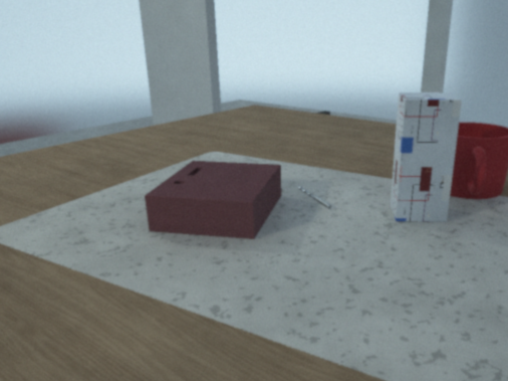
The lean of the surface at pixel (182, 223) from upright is 0 degrees.
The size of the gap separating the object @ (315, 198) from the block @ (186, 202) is 2.5cm.
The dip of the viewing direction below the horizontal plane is 19 degrees.
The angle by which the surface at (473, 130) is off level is 89 degrees.
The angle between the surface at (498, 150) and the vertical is 1 degree.
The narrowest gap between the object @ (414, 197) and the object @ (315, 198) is 6.1cm.
